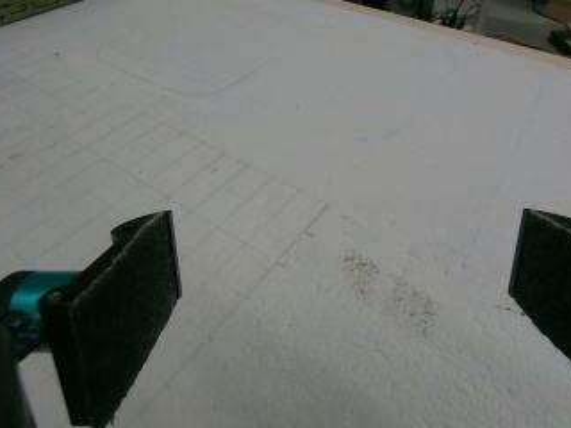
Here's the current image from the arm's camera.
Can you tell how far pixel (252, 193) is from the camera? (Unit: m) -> 0.224 m.
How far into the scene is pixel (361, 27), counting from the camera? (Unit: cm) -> 38.2 cm.
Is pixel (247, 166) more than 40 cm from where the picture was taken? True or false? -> False.
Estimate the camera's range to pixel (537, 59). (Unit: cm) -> 33.9 cm.
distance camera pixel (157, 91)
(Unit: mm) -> 301 mm.
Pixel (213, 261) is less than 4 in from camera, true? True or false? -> False.
